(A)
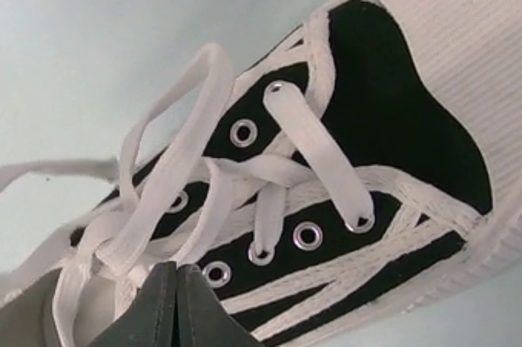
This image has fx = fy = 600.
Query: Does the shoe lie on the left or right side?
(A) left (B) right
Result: B
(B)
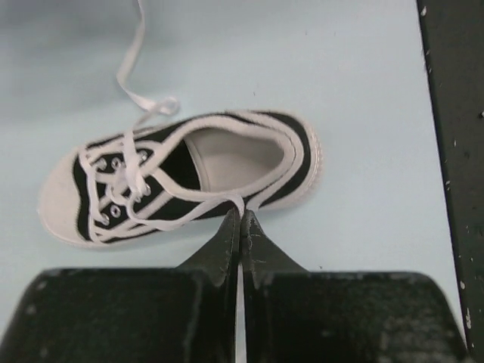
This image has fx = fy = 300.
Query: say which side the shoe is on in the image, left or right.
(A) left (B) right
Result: A
